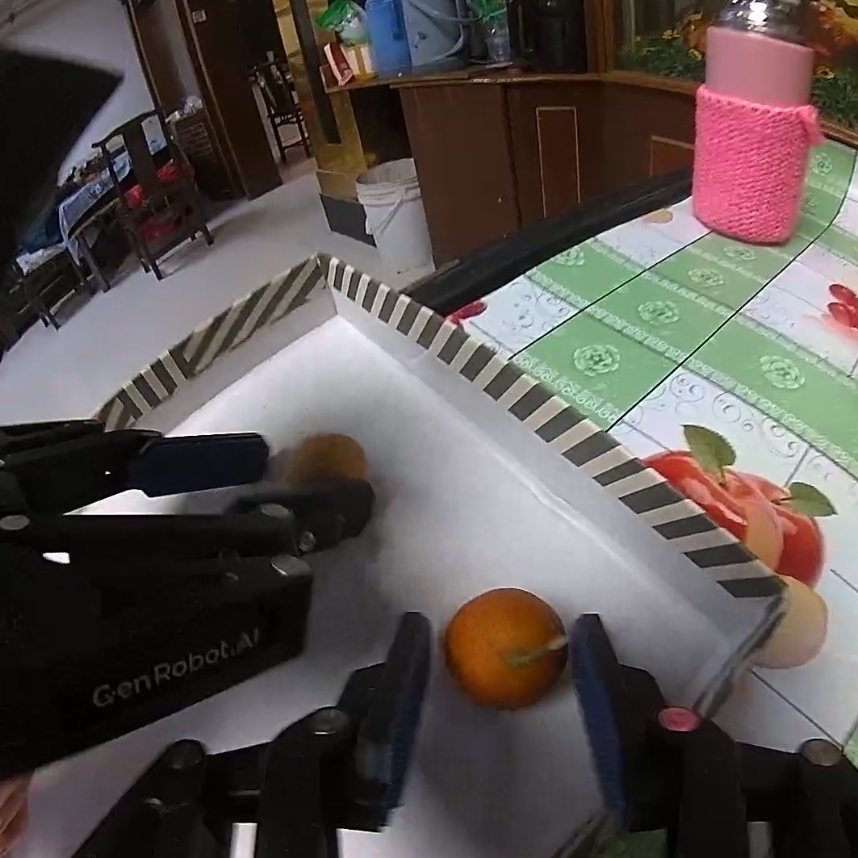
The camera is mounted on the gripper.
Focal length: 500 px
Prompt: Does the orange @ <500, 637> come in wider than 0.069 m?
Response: No

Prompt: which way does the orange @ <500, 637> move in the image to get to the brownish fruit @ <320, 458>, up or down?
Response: Up

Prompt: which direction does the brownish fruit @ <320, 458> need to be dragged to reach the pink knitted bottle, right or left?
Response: Right

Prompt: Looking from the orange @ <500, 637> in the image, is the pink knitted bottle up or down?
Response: Up

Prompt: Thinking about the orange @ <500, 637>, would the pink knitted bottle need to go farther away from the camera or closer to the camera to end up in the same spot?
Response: Closer

